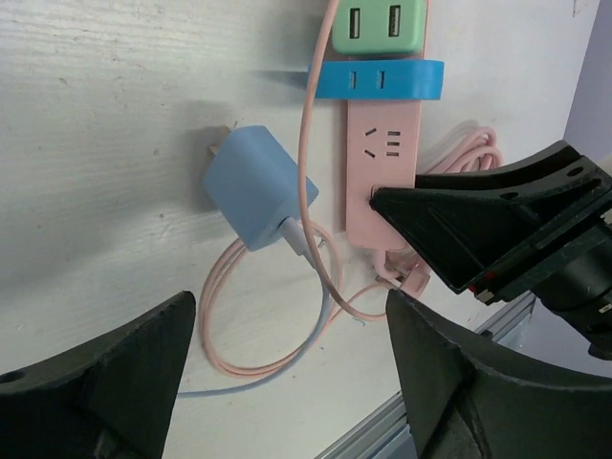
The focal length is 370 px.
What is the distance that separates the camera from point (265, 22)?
0.189 m

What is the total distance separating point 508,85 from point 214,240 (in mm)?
351

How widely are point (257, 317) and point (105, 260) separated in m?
0.105

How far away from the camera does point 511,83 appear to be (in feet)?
1.275

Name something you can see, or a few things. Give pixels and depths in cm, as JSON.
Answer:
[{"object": "light-blue plug", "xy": [251, 186], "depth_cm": 15.6}, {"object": "strip", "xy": [382, 143], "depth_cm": 23.0}]

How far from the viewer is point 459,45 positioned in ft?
1.005

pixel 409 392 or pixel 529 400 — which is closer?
pixel 529 400

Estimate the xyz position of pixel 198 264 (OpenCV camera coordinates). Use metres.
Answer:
(-0.063, 0.018, 0.206)

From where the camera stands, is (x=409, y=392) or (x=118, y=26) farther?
(x=118, y=26)

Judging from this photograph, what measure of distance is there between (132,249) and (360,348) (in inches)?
9.26

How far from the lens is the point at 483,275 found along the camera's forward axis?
22.3 cm

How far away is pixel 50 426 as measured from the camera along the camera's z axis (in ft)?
0.208

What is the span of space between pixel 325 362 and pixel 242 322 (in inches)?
4.23

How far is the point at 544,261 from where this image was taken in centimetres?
20.3

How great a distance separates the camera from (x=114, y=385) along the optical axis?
0.277ft

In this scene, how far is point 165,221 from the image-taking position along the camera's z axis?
0.610 feet

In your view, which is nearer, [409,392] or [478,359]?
[478,359]

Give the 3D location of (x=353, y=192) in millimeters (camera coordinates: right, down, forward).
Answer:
(28, -27, 254)
